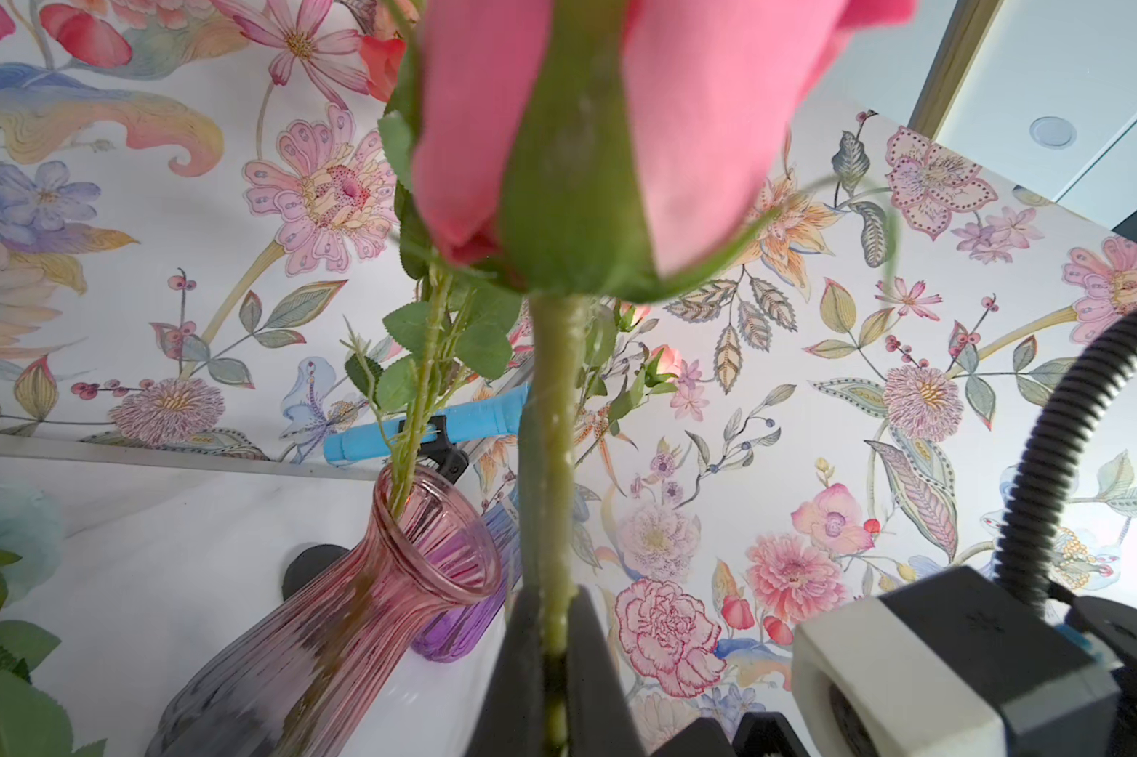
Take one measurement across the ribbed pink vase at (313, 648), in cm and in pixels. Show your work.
Real size ≈ 7.9 cm
Edge pixels: (273, 611), (371, 702)
Size in pixels = √((371 - 273)² + (702 - 611)²) = 134 px
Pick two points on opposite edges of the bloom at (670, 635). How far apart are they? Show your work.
Real size ≈ 12.8 cm
Edge pixels: (631, 664), (704, 612)
Size in pixels = √((704 - 631)² + (664 - 612)²) = 90 px
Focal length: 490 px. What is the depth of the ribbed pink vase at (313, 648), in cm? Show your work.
Depth = focal length × real size / size in pixels = 490 × 7.9 / 134 = 28.9 cm
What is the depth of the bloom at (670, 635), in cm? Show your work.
Depth = focal length × real size / size in pixels = 490 × 12.8 / 90 = 69.7 cm
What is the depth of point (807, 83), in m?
0.062
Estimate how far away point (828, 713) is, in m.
0.115
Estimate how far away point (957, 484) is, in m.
0.635
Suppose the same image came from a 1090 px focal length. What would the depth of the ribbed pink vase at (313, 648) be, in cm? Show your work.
Depth = focal length × real size / size in pixels = 1090 × 7.9 / 134 = 64.3 cm
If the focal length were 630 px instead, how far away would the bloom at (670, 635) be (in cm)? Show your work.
Depth = focal length × real size / size in pixels = 630 × 12.8 / 90 = 89.6 cm
